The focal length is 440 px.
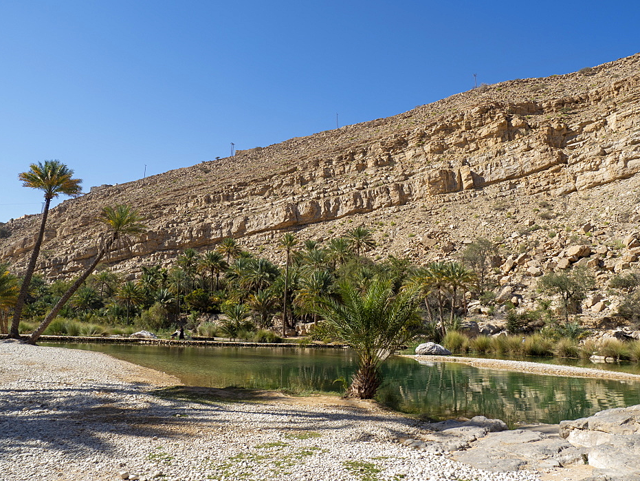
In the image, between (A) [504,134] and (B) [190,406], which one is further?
(A) [504,134]

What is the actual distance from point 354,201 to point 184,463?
165 ft

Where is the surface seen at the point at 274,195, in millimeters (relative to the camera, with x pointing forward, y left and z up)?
(61782, 6422, 6348)

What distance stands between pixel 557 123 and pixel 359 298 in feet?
160

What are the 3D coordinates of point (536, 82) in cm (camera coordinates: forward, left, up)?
(6586, -3300, 2410)

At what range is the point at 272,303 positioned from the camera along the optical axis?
42.3m

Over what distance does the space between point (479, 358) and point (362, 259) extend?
22059 mm

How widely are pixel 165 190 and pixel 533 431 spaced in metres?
72.5

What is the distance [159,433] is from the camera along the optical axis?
678 cm

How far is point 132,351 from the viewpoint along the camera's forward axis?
78.0 feet

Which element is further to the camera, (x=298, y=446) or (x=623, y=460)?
(x=298, y=446)

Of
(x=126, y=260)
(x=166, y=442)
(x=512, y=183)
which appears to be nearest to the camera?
(x=166, y=442)

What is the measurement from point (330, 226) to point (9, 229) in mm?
60226

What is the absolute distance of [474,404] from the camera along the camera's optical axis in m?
11.7

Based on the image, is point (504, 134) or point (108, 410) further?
point (504, 134)

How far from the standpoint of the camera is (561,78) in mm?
63430

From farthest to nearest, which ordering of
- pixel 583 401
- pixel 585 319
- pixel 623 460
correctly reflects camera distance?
pixel 585 319, pixel 583 401, pixel 623 460

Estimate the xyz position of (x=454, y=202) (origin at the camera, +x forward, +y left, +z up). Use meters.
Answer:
(49.61, -15.32, 4.33)

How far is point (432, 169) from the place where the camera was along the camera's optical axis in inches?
2111

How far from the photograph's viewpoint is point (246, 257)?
164ft

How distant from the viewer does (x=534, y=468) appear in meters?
5.43

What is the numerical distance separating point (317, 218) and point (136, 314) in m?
24.0

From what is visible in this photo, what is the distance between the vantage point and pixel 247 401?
10.3 metres
